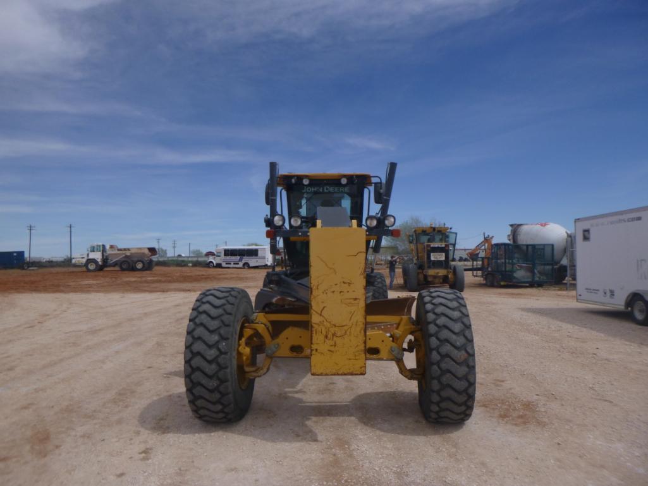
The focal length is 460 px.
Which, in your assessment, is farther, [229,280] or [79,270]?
[79,270]

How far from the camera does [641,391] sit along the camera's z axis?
5.40 metres

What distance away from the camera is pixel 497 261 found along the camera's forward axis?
77.9ft

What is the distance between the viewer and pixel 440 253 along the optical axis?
2039 centimetres

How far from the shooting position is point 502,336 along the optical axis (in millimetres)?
9133

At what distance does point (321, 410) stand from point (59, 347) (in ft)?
18.6

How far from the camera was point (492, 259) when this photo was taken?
79.4ft

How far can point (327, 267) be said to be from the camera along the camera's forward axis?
3.84 m

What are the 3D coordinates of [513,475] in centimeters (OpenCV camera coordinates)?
(136, 167, 334)

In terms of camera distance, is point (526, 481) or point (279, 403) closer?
point (526, 481)

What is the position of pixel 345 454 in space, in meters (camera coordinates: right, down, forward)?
(0.17, 1.67, 3.68)

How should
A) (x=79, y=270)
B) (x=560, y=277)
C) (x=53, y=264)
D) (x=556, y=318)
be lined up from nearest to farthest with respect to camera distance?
1. (x=556, y=318)
2. (x=560, y=277)
3. (x=79, y=270)
4. (x=53, y=264)

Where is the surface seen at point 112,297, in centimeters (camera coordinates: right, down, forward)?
(-833, 214, 1827)

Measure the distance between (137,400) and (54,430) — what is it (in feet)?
3.18

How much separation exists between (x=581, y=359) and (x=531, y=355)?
0.71 m

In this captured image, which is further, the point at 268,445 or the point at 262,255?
the point at 262,255

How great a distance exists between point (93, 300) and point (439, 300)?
1606 cm

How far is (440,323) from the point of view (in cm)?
403

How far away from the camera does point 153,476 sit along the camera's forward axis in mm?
3344

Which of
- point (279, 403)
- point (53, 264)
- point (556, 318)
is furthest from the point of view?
point (53, 264)

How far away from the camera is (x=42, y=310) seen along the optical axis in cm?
1382

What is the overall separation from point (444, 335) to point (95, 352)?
20.1 ft

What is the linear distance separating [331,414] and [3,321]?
34.6 ft
